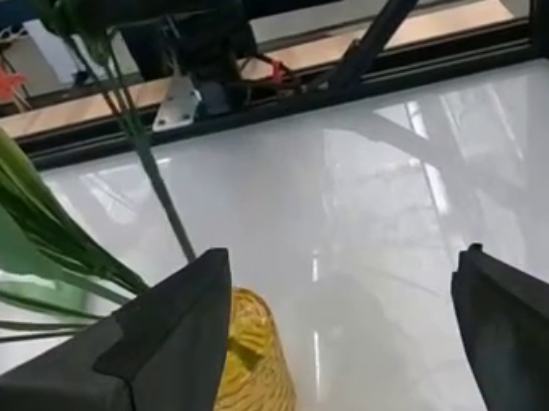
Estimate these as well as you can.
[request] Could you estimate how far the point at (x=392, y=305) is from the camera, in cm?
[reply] 36.6cm
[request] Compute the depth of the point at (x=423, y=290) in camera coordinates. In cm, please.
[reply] 36.8cm
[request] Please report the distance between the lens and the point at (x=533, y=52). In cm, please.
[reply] 53.3cm
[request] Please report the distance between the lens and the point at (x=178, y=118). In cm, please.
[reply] 60.6cm
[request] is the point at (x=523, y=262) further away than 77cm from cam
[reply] Nope
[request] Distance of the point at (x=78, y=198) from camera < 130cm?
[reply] Yep
